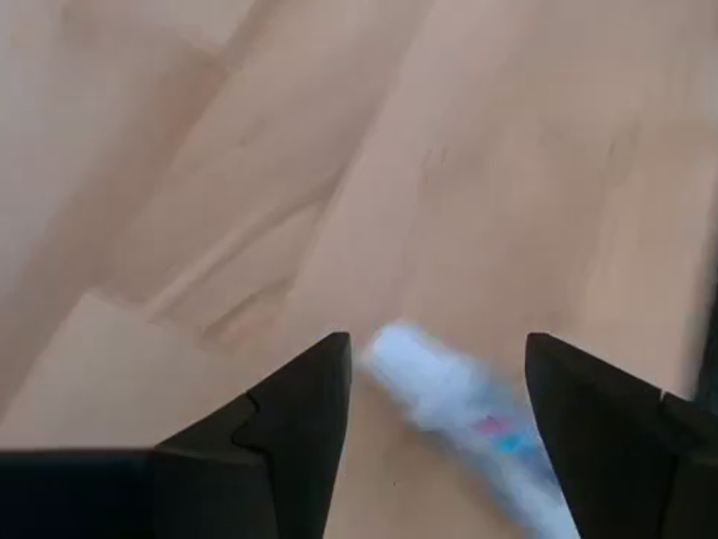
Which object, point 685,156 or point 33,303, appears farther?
point 685,156

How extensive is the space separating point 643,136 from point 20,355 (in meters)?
0.244

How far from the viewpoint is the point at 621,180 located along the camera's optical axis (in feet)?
0.656

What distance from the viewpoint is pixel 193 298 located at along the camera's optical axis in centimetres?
14.5

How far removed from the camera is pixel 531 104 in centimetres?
19.4

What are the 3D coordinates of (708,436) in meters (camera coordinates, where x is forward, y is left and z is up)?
(0.057, -0.044, -0.021)

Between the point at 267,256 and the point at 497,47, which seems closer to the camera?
the point at 267,256

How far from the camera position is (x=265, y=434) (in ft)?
0.211

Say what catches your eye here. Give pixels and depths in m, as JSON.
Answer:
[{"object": "white tube", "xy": [461, 412], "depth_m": 0.145}]

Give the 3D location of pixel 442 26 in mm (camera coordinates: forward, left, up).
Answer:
(189, -33, 96)

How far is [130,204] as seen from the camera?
14.5 cm

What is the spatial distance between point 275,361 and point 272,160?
0.064 metres

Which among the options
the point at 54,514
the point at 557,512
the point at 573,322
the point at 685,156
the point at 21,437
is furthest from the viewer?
the point at 685,156

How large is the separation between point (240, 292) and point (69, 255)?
4.6 cm

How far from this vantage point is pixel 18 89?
0.143 m

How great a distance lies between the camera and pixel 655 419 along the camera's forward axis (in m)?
0.062

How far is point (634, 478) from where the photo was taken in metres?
0.063

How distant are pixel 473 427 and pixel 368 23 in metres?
0.147
